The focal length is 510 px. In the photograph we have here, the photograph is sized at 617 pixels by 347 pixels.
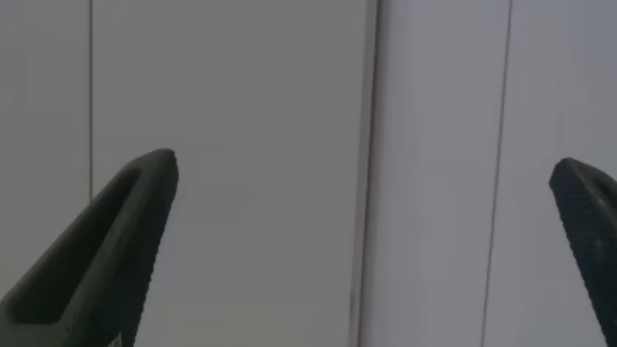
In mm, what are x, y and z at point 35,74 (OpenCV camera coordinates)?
(-373, -135, 711)

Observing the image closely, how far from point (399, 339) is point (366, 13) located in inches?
19.72

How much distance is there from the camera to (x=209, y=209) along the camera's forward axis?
2.554ft

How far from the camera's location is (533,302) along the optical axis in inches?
18.73

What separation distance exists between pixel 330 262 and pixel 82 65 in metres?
0.472

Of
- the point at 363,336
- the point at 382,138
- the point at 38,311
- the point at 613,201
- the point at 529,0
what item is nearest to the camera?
the point at 38,311

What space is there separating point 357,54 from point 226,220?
0.329m

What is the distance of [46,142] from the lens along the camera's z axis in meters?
0.724

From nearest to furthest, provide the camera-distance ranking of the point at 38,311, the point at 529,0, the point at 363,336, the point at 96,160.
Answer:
the point at 38,311 → the point at 529,0 → the point at 96,160 → the point at 363,336

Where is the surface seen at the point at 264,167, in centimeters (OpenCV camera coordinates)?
(-6.7, -0.9, 79.0)

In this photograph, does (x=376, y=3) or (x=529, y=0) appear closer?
(x=529, y=0)

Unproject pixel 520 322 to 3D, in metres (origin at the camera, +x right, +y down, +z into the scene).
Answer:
(0.211, 0.148, 0.493)

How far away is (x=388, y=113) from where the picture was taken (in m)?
0.773

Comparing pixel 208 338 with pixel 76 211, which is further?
pixel 208 338

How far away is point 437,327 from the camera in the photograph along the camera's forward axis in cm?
64.3

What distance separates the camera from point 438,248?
641 millimetres

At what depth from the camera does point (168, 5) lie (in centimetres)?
73.6

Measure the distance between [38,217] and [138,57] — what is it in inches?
10.59

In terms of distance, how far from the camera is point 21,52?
70.4 cm

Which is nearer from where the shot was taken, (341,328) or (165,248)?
(165,248)

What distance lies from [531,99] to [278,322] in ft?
1.745

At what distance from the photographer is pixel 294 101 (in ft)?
2.590

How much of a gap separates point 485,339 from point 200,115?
1.620 feet
